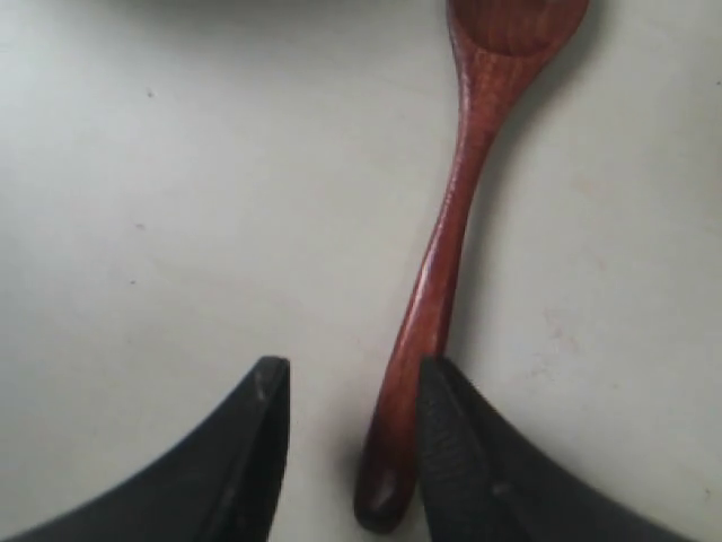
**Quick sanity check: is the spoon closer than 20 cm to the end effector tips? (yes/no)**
Yes

